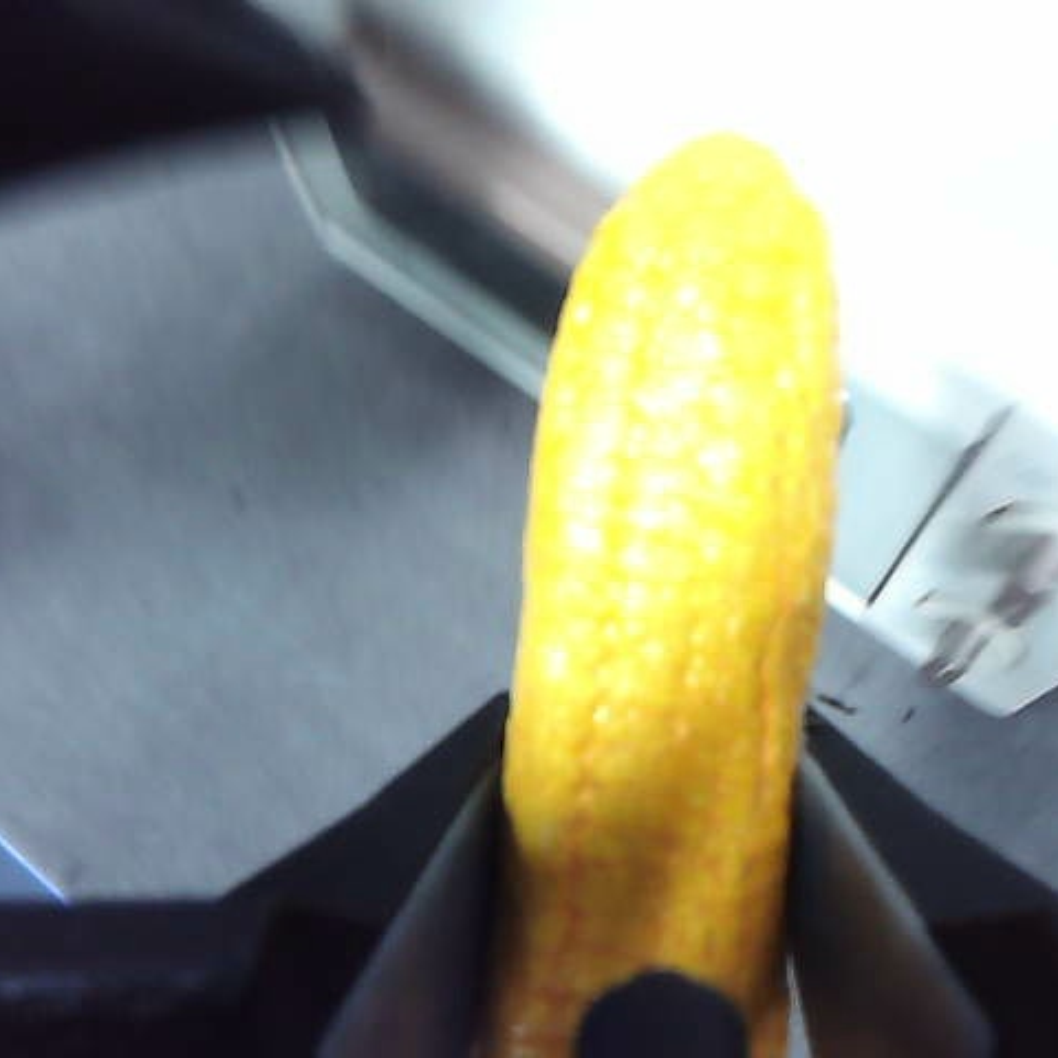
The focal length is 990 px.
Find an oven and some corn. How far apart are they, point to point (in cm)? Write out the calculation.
Oven: at (1026, 265), depth: about 24.2 cm
Corn: at (673, 574), depth: about 9.1 cm
Offset across the image: about 11.2 cm
Depth offset = 24.2 - 9.1 = 15.1 cm
Total distance = sqrt(offset across the image^2 + depth offset^2) = sqrt(11.2^2 + 15.1^2) = 18.8 cm
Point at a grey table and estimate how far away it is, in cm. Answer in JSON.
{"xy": [190, 532], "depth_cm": 43.3}
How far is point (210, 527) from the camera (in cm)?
43.4
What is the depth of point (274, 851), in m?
0.384
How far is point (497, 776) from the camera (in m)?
0.107
